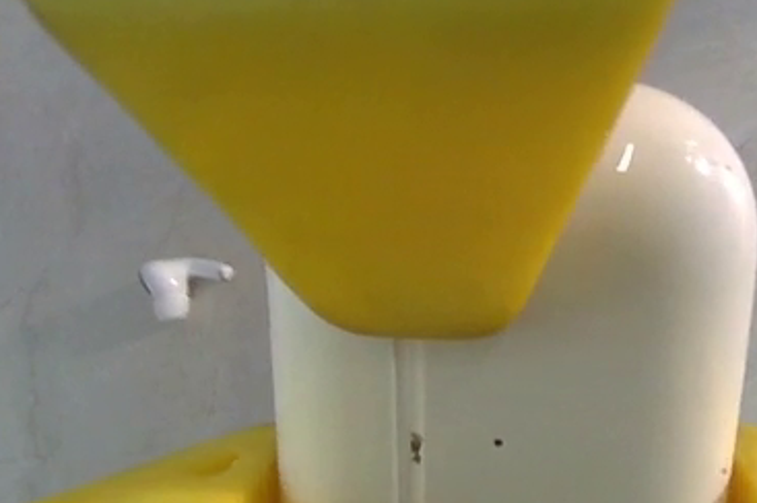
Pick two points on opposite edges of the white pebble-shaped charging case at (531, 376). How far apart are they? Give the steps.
Real span ≈ 4.0 cm
Edges: (275, 392), (745, 363)
Span in the image = sqrt((745 - 275)^2 + (392 - 363)^2) = 471 px
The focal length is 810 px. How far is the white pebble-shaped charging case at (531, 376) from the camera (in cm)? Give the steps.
Depth = focal length * real span / span in the image = 810 * 4.0 / 471 = 6.9 cm
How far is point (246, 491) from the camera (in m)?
0.07
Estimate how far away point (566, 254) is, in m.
0.06
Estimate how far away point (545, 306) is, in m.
0.06
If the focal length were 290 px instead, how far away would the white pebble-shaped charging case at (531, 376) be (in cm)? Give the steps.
Depth = focal length * real span / span in the image = 290 * 4.0 / 471 = 2.5 cm
